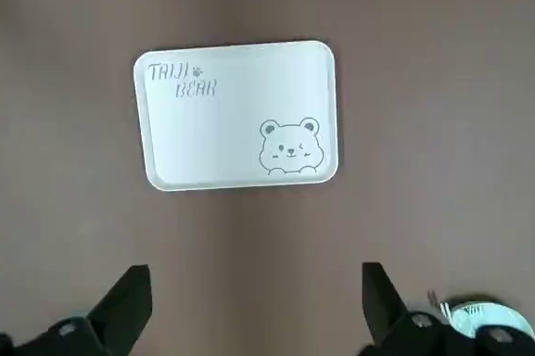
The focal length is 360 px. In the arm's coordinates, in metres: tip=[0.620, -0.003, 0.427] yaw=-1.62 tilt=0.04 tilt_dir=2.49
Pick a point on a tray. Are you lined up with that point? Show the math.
Tray: at (235, 115)
Going straight down, the gripper lands at: (281, 134)
Gap right in the picture ≈ -0.072 m
Gap up in the picture ≈ 0.031 m
Picture right, in the arm's axes = (cos(yaw), sin(yaw)) = (cos(-1.62), sin(-1.62)) = (-0.049, -0.999)
Picture up, in the arm's axes = (-sin(yaw), cos(yaw)) = (0.999, -0.049)
Move = gap right * picture right + gap up * picture up = -0.072 * (-0.049, -0.999) + 0.031 * (0.999, -0.049) = (0.034, 0.070) m
Goal = tip + move = (0.620, -0.003) + (0.034, 0.070) = (0.654, 0.067) m
Distance to move = sqrt(0.034^2 + 0.070^2) = 0.078 m
Lined up (within 0.02 m)? 0.078 >= 0.02, so no
